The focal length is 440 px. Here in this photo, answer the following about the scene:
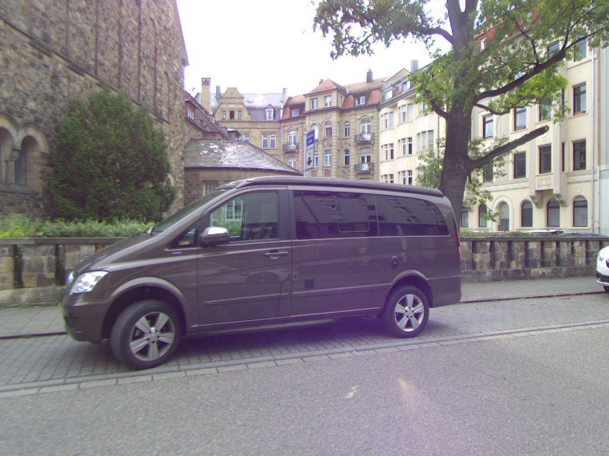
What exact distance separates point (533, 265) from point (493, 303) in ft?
15.2

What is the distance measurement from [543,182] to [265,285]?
3057 centimetres

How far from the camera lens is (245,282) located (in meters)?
4.86

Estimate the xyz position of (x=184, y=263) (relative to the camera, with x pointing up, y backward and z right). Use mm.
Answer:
(-351, -4594, -1224)

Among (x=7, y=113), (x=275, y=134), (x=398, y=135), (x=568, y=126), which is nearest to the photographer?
(x=7, y=113)

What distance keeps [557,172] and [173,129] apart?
2496 centimetres

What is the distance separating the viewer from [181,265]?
15.0 ft

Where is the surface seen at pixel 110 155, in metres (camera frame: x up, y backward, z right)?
(2.12, -13.57, -5.83)

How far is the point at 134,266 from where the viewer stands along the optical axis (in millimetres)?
4403

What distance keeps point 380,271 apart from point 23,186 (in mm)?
12457

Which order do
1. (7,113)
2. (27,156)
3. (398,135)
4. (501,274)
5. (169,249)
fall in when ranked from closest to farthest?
(169,249) → (501,274) → (7,113) → (27,156) → (398,135)

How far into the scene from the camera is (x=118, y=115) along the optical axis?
14472mm

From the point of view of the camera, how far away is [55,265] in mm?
8009

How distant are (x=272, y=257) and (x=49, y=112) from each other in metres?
12.6

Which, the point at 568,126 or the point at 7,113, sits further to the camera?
the point at 568,126

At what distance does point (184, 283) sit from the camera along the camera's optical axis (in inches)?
181

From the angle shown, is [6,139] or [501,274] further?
[6,139]

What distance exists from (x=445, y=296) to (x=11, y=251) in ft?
23.1

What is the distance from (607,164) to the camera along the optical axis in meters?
26.2

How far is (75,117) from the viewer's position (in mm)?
13370

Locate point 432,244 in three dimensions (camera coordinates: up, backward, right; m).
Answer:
(-0.21, -5.76, 1.73)

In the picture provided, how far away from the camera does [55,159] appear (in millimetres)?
14593

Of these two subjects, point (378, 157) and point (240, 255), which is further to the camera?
point (378, 157)
